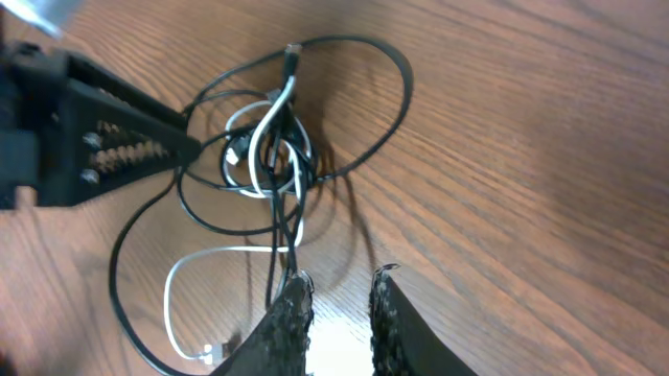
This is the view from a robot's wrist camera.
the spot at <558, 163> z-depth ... 0.230 metres
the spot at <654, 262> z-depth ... 0.197 metres
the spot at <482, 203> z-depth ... 0.243 metres
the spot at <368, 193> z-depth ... 0.279 metres
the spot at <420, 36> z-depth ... 0.296 metres
